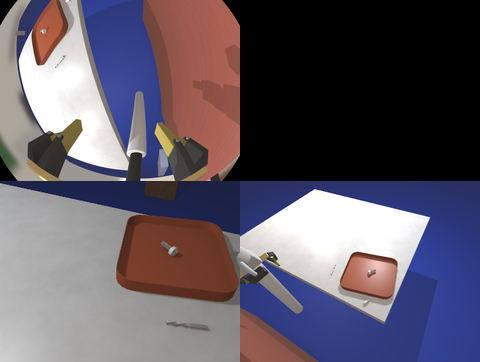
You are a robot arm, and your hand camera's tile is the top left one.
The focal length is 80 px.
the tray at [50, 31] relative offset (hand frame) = 29.5 centimeters left; 27.7 centimeters up; 15.0 centimeters forward
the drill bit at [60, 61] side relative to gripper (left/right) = left
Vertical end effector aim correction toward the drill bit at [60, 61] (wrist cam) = up
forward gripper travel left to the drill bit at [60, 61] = 15.7 centimeters
